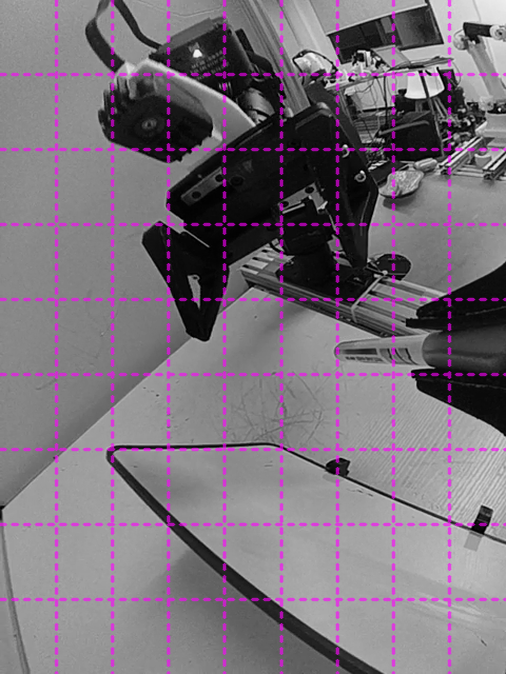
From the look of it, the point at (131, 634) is 308 mm from the camera.
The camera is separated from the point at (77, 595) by 369 mm.
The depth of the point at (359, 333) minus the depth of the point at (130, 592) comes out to 153 mm.
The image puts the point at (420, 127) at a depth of 2128 mm.
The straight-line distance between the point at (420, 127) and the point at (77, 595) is 3050 mm.
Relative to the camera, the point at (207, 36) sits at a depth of 168 mm.
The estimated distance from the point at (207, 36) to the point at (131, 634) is 561 mm.
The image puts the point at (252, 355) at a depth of 573 mm.
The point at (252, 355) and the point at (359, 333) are 173 mm apart.
